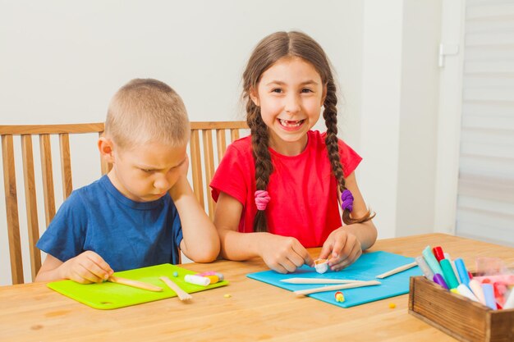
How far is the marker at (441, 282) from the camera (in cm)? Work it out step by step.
Opposite edges: (432, 278), (448, 287)
True size across the line of sight ≈ 2.6 cm
Size in the image = √((448 − 432)² + (287 − 278)²) = 18 px
Focal length ≈ 630 px
Depth = focal length × true size / size in the image = 630 × 2.6 / 18 = 91.0 cm
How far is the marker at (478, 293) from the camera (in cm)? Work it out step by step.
Opposite edges: (470, 279), (485, 305)
True size across the line of sight ≈ 3.8 cm
Size in the image = √((485 − 470)² + (305 − 279)²) = 30 px
Depth = focal length × true size / size in the image = 630 × 3.8 / 30 = 79.8 cm
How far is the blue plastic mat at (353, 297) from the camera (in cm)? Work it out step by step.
Opposite edges: (247, 276), (422, 273)
True size across the line of sight ≈ 31.4 cm
Size in the image = √((422 − 247)² + (276 − 273)²) = 175 px
Depth = focal length × true size / size in the image = 630 × 31.4 / 175 = 113.0 cm
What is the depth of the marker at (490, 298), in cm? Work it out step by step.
Opposite edges: (486, 283), (492, 309)
True size across the line of sight ≈ 3.4 cm
Size in the image = √((492 − 486)² + (309 − 283)²) = 27 px
Depth = focal length × true size / size in the image = 630 × 3.4 / 27 = 79.3 cm
